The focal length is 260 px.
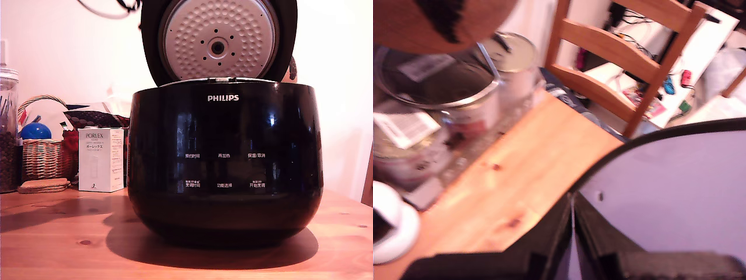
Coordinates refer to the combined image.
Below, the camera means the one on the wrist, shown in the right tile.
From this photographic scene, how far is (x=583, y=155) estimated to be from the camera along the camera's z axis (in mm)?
526

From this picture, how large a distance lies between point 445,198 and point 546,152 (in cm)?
19.4

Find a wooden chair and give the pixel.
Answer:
(623, 64)

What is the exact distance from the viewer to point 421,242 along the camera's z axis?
0.386m

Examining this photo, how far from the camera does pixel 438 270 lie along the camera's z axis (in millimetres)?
54

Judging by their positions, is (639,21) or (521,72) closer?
(521,72)

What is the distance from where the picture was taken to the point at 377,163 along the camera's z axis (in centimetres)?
33.6

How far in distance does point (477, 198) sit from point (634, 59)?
0.546 metres

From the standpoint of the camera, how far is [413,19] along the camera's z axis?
0.805ft

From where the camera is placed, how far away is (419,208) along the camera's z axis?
40.1cm

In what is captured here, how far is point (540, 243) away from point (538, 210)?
0.371m

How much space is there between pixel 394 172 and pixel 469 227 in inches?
5.34

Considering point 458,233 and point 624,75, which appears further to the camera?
point 624,75

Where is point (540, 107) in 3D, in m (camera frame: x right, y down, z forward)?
(-0.047, -0.072, 0.584)

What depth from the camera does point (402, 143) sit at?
0.343m

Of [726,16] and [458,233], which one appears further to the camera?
[726,16]

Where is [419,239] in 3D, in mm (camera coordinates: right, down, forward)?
(-207, 147, 387)

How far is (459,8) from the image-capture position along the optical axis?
25.2 cm
